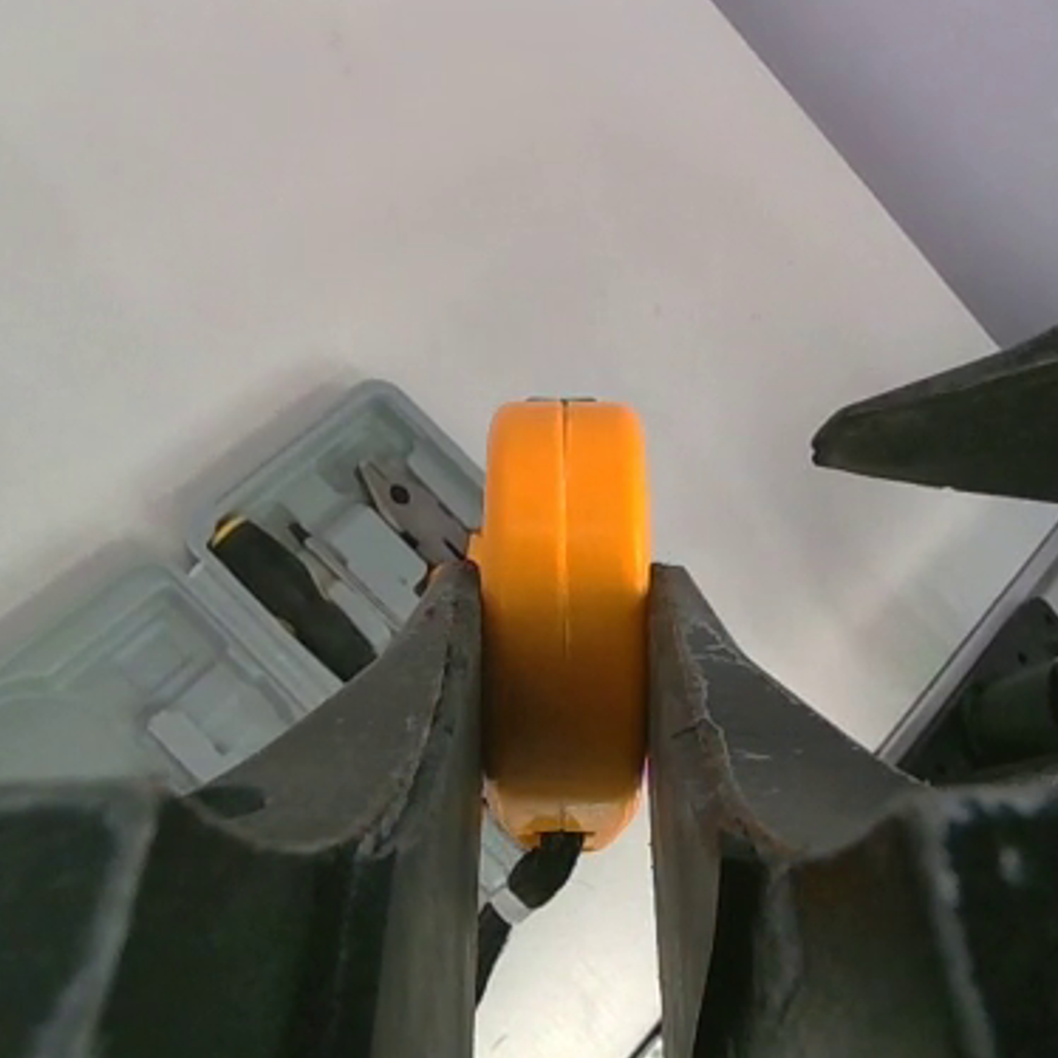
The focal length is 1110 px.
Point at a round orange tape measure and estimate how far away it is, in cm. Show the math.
Position in the image: (561, 550)
Edges: (561, 403), (561, 830)
Size in pixels = 830 - 403 = 427 px
Physical size ≈ 5.6 cm
Distance = focal length · physical size / size in pixels = 1110 · 5.6 / 427 = 14.6 cm
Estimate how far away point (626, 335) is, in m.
0.601
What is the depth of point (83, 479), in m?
0.433
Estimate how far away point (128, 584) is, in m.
0.405
